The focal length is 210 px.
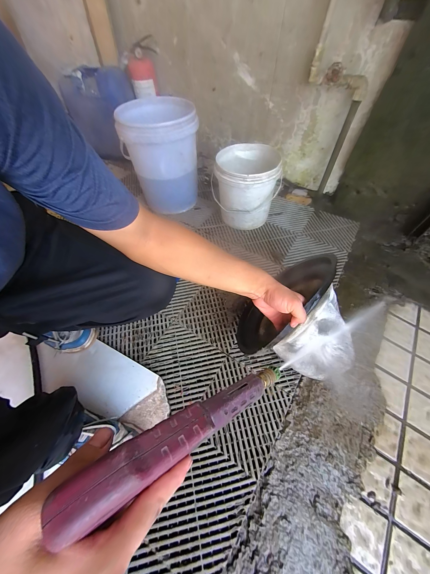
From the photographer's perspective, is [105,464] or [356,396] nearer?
[105,464]

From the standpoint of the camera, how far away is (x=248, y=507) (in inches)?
17.44

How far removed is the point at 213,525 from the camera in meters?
0.427

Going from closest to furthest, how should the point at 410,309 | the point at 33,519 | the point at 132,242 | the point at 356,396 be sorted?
the point at 33,519 → the point at 132,242 → the point at 356,396 → the point at 410,309

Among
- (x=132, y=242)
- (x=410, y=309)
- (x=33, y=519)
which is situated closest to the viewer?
(x=33, y=519)

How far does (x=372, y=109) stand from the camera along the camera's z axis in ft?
2.501

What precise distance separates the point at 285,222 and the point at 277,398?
0.711m

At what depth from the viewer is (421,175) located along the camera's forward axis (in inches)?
30.95

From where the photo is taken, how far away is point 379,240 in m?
0.899

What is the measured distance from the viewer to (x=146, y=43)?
991 mm

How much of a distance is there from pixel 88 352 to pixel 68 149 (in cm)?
56.6

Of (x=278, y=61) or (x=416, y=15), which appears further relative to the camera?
(x=278, y=61)

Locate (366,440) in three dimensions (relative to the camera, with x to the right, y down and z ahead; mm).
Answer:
(393, 399, 546)

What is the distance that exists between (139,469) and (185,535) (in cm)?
46.3

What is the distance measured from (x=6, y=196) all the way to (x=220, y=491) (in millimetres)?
625

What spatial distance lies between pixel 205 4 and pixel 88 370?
54.26 inches

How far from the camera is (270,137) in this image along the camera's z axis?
100.3cm

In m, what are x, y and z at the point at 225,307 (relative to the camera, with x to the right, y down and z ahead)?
(0.036, 0.067, 0.696)

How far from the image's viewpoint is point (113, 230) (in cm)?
29.3

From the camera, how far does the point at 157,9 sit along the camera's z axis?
90.2cm

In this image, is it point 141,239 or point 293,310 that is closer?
point 141,239

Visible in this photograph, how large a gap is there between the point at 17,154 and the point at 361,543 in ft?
2.898

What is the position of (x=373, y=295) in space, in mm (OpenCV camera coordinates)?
(570, 30, 754)
